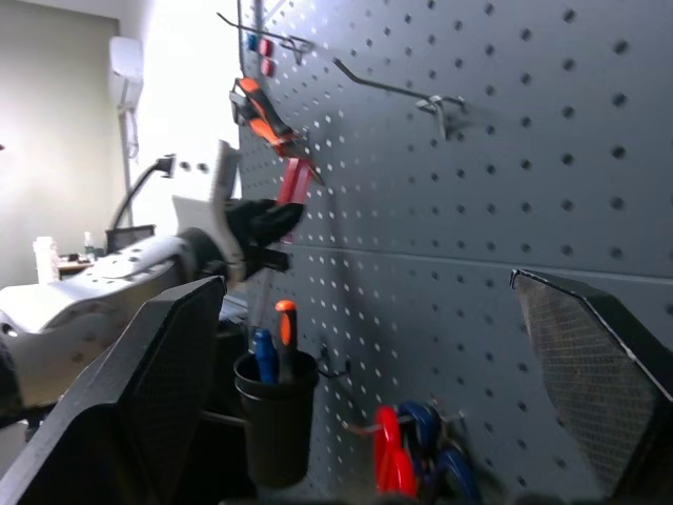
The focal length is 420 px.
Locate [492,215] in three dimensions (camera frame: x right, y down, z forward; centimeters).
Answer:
(10.0, -2.5, 25.6)

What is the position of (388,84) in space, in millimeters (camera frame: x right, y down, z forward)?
(46, -135, 326)

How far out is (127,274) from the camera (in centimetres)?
27.5

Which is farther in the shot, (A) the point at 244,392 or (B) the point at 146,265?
(A) the point at 244,392

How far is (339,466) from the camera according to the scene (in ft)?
1.511

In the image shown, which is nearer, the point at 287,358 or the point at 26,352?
the point at 26,352

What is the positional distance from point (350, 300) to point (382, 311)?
49mm

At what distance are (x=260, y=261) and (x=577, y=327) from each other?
31.8 cm

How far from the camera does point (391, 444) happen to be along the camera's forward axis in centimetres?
29.8

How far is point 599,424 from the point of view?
0.072 metres

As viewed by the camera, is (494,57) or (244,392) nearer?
(494,57)

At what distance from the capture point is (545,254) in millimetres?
229

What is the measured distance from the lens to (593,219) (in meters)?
0.205

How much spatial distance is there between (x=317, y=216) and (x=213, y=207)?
5.86 inches

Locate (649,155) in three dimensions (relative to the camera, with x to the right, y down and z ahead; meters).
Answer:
(0.143, -0.045, 0.183)

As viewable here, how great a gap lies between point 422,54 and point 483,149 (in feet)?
0.297

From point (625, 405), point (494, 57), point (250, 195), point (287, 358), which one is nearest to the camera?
point (625, 405)

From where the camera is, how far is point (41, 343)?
231mm

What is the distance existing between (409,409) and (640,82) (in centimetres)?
24.8

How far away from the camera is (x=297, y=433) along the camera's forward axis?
1.357 feet

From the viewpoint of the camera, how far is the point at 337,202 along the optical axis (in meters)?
0.410

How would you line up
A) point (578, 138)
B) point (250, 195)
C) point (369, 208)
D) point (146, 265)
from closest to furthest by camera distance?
point (578, 138) < point (146, 265) < point (369, 208) < point (250, 195)

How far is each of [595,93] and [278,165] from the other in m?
0.381
